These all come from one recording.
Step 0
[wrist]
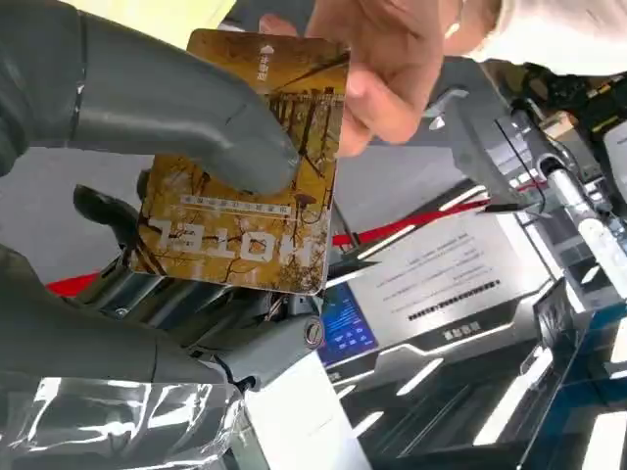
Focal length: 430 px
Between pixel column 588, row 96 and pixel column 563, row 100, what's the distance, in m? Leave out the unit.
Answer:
0.08
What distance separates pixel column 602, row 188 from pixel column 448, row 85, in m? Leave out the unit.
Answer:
1.63
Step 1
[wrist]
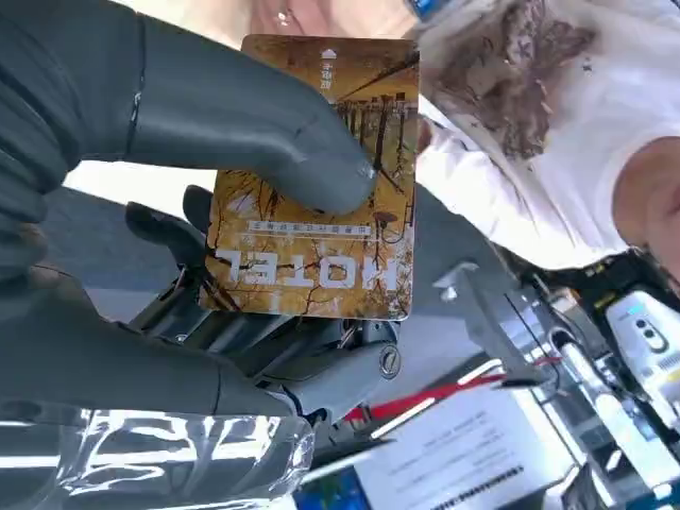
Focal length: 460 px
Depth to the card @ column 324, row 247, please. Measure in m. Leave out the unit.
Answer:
0.12
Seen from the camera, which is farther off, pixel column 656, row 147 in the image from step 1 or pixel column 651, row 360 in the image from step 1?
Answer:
pixel column 651, row 360 in the image from step 1
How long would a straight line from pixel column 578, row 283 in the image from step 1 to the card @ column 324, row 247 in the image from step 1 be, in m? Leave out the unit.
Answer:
1.87
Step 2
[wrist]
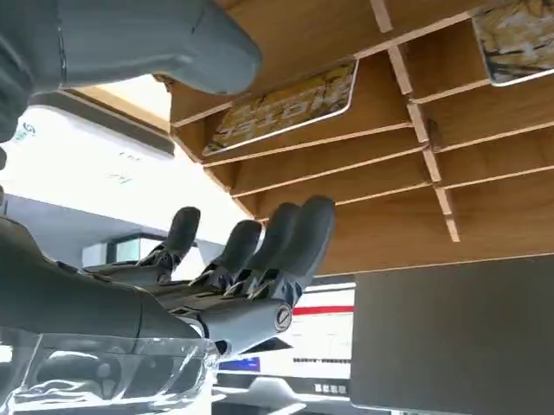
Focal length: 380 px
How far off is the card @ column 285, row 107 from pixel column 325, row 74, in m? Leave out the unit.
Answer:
0.02
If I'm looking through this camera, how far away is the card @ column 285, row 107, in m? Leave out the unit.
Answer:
0.13
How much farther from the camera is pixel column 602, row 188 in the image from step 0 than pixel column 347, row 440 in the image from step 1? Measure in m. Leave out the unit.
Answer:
0.25
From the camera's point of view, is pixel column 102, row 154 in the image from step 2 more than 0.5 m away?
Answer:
no
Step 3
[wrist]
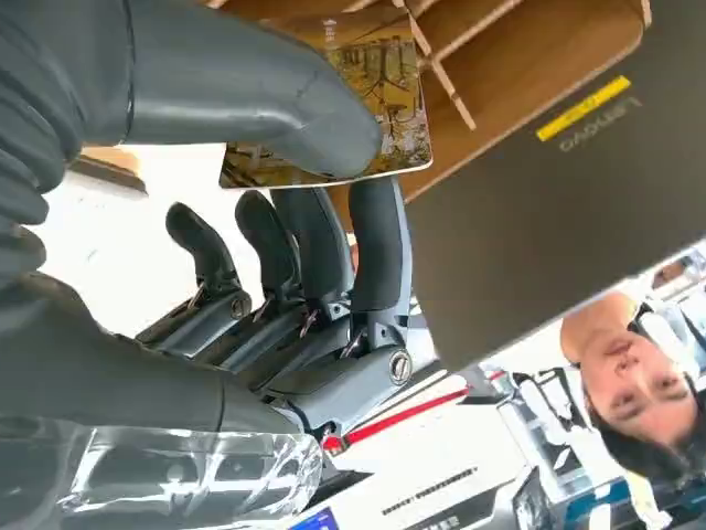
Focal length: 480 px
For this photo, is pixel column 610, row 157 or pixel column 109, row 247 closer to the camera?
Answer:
pixel column 610, row 157
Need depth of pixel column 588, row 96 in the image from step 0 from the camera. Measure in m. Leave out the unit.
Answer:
1.56
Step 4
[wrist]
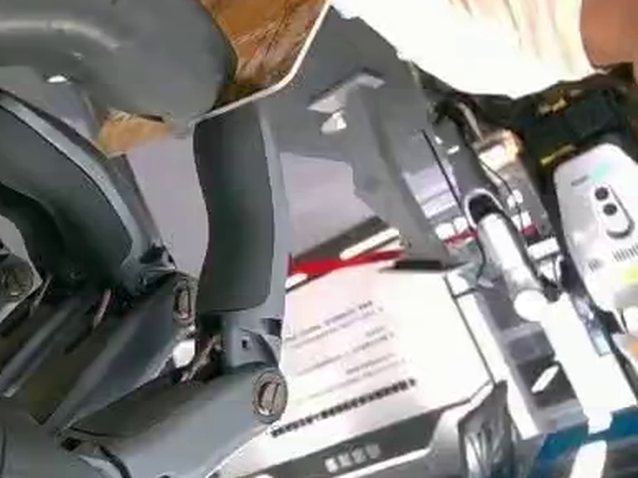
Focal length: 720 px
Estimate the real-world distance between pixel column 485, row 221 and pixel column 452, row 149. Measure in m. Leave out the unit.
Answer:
0.23
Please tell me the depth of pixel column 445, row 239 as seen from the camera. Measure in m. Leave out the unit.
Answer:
3.27
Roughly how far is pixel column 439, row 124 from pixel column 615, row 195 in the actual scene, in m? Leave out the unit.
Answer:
0.54
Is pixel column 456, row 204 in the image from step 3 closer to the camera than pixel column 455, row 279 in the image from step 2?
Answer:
no
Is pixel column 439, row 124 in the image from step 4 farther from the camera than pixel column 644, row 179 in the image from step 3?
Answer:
yes
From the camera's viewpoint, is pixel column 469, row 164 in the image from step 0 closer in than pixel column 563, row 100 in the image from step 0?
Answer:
no
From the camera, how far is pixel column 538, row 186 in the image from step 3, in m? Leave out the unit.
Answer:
0.34
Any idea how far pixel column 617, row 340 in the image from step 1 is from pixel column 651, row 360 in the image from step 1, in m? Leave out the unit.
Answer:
0.11
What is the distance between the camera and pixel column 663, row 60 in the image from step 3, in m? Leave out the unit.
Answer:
0.33
